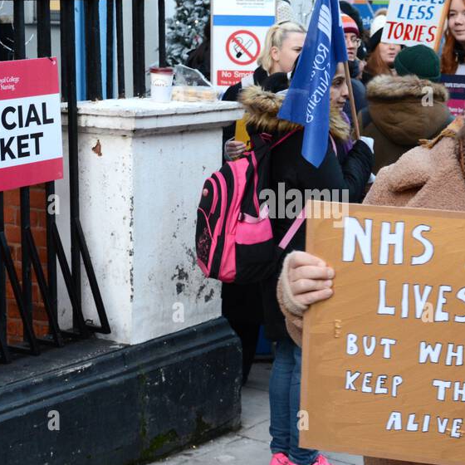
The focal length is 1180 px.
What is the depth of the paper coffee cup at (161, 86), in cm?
530.5
